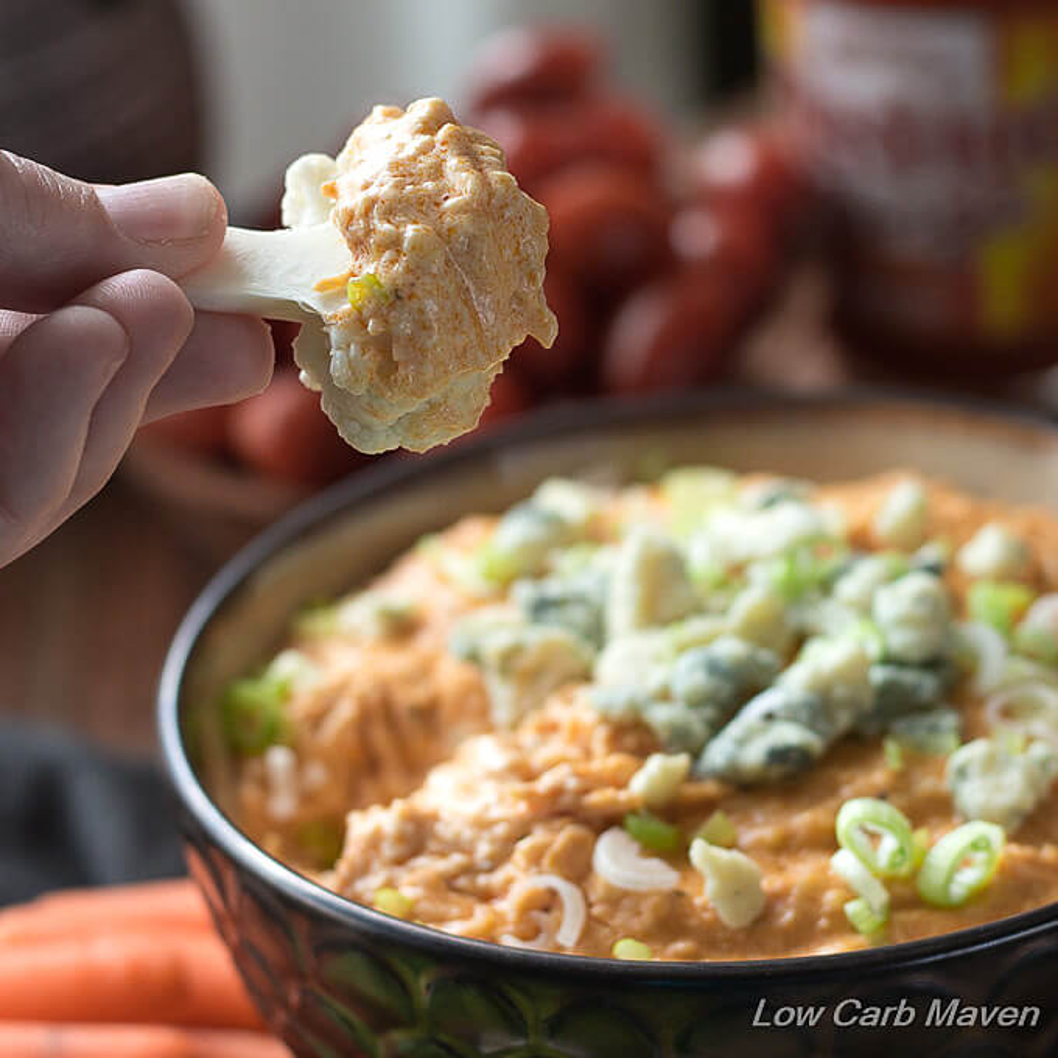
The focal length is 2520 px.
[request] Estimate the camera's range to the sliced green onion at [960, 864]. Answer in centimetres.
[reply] 29.5cm
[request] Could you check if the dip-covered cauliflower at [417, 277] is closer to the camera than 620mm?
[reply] yes
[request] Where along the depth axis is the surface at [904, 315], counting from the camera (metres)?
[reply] 0.518m
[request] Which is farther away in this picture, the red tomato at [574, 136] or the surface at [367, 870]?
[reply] the red tomato at [574, 136]
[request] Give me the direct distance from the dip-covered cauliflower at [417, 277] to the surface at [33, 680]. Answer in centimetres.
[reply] 22.9cm
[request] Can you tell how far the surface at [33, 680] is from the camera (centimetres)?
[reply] 47.4cm
